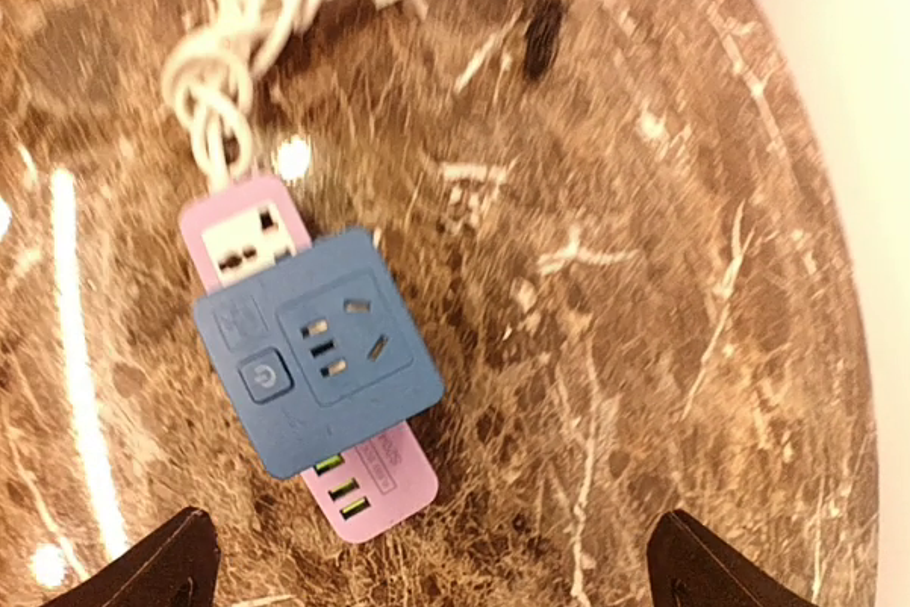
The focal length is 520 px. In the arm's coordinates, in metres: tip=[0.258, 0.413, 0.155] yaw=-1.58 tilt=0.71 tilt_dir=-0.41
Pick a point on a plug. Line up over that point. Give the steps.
Plug: pixel (385, 473)
Going straight down, the gripper lands at: (346, 466)
Gap right in the picture: about 0.016 m
Gap up in the picture: about -0.003 m
Picture right, in the arm's axes = (cos(yaw), sin(yaw)) = (cos(-1.58), sin(-1.58)) = (-0.009, -1.000)
Picture up, in the arm's axes = (-sin(yaw), cos(yaw)) = (1.000, -0.009)
Move = gap right * picture right + gap up * picture up = 0.016 * (-0.009, -1.000) + (-0.003) * (1.000, -0.009) = (-0.003, -0.016) m
New position = tip + move = (0.258, 0.413) + (-0.003, -0.016) = (0.255, 0.397) m
Distance to move = sqrt((-0.003)^2 + (-0.016)^2) = 0.016 m
Lined up before moving (within 0.02 m)? 0.016 < 0.02, so yes
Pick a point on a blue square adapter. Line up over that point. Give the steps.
Blue square adapter: pixel (321, 359)
Going straight down, the gripper lands at: (346, 466)
Gap right in the picture: about -0.017 m
Gap up in the picture: about 0.040 m
Picture right, in the arm's axes = (cos(yaw), sin(yaw)) = (cos(-1.58), sin(-1.58)) = (-0.009, -1.000)
Picture up, in the arm's axes = (-sin(yaw), cos(yaw)) = (1.000, -0.009)
Move = gap right * picture right + gap up * picture up = -0.017 * (-0.009, -1.000) + 0.040 * (1.000, -0.009) = (0.040, 0.017) m
New position = tip + move = (0.258, 0.413) + (0.040, 0.017) = (0.298, 0.430) m
Distance to move = sqrt(0.040^2 + 0.017^2) = 0.043 m
Lined up before moving (within 0.02 m)? 0.043 >= 0.02, so no
